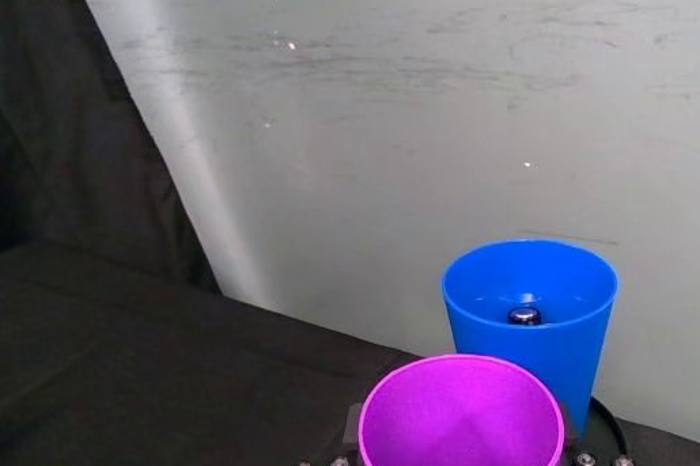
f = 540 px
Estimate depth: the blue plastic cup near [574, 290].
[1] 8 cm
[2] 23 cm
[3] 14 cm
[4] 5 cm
2
